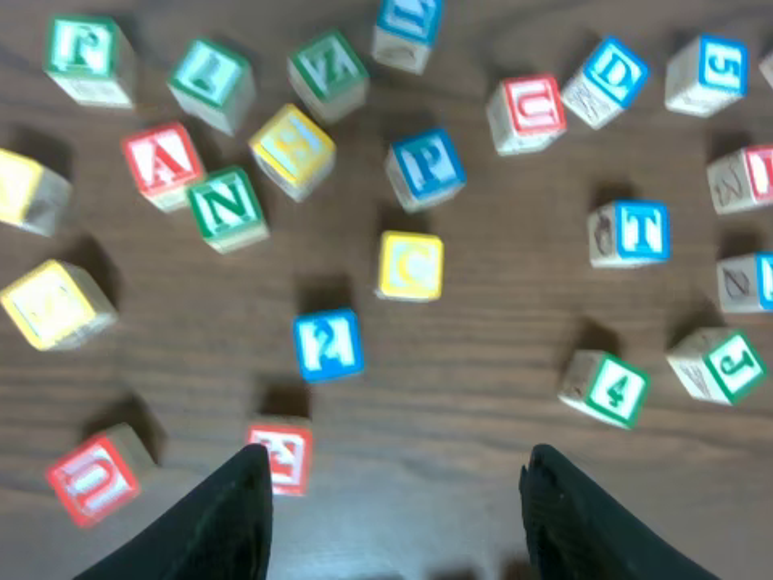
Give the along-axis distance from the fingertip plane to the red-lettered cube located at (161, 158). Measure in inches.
7.1 inches.
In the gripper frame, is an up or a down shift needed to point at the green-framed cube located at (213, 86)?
Up.
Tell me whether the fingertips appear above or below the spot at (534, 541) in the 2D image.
Above.
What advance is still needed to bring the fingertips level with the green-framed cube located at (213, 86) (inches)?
8.0 inches.
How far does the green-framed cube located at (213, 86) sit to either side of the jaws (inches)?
Left 3.5 inches.
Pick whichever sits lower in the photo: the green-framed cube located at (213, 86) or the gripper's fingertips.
The gripper's fingertips.
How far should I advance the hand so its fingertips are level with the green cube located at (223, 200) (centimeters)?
17.2 centimeters.
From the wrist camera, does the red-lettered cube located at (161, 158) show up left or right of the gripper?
Left.
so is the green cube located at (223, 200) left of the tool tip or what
Yes.
